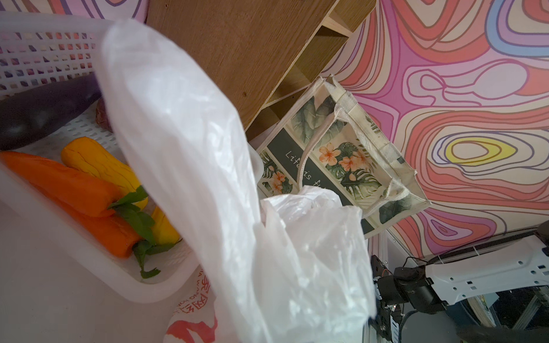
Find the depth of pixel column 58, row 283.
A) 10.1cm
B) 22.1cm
B)
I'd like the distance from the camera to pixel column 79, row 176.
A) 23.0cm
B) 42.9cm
A)
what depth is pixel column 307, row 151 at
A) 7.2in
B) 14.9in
B)
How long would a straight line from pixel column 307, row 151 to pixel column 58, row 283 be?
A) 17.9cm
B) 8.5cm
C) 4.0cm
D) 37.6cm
D)
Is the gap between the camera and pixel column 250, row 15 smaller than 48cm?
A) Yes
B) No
A)
